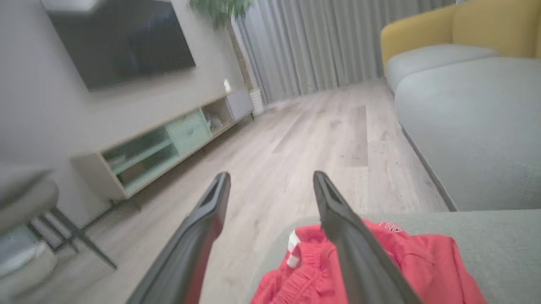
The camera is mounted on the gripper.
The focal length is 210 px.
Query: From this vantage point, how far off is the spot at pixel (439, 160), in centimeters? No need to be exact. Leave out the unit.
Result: 67
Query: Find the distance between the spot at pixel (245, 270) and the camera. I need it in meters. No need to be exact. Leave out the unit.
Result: 0.78
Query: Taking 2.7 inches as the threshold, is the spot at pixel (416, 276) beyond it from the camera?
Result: Yes
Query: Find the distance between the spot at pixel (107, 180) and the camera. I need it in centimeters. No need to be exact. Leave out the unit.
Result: 136
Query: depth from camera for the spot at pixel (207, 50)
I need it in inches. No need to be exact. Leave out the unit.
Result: 106
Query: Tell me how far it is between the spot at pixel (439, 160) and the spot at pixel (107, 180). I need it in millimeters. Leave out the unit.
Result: 1797
